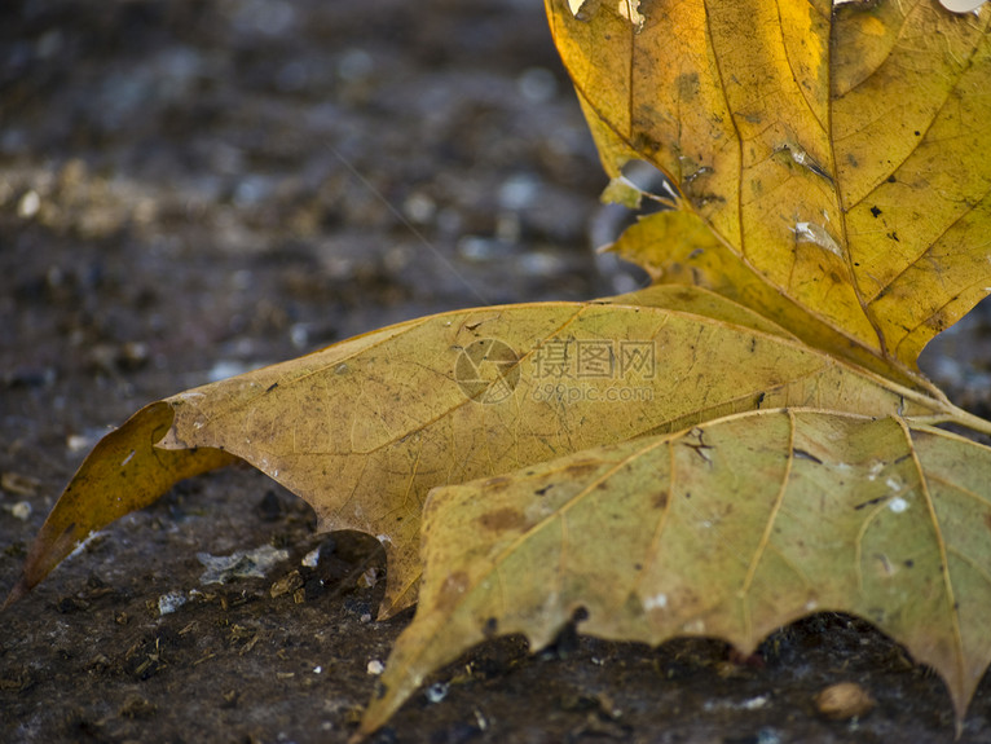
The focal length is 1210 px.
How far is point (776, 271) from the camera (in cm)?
18.0
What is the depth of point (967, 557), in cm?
15.1
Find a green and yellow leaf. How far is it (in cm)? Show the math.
Pixel: (463, 409)
Edges: (69, 487), (942, 403)
Apparent span = √((942 - 69)² + (487 - 403)²) = 877 px
True span ≈ 12.5 cm
Depth = focal length · true span / apparent span = 1210 · 12.5 / 877 = 17.2 cm
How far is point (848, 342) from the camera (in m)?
0.18
